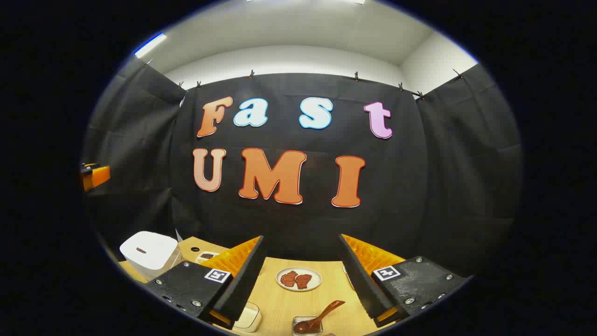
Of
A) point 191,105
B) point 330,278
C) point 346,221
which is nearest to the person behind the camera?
point 330,278

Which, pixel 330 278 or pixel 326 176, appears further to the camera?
pixel 326 176

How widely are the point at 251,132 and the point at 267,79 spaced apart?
480 millimetres

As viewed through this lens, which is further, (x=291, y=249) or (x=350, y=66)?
(x=350, y=66)

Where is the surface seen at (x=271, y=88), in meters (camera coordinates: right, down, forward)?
(-0.186, -0.620, 0.841)

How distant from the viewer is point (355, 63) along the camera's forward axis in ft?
3.464

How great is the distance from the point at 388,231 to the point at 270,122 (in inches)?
40.96

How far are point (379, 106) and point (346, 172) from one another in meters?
0.562

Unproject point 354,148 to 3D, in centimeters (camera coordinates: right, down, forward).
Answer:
(31.0, -14.8, 79.4)

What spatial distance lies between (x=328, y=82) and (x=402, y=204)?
1011 millimetres

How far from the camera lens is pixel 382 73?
1034 mm

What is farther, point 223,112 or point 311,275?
point 223,112

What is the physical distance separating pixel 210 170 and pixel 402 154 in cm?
123.0

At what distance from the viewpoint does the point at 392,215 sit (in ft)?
2.417

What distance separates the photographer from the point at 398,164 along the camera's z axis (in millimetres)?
764

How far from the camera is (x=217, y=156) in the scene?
0.849 m

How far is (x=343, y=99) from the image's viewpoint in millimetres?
817

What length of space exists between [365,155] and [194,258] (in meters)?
1.161

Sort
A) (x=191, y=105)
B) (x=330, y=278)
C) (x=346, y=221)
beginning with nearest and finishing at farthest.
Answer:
1. (x=330, y=278)
2. (x=346, y=221)
3. (x=191, y=105)

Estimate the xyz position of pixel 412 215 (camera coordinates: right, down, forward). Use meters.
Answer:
(0.721, 0.319, 0.715)

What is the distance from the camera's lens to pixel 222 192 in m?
0.838

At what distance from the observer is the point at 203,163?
86.6cm

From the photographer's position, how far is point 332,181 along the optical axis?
78.1 centimetres
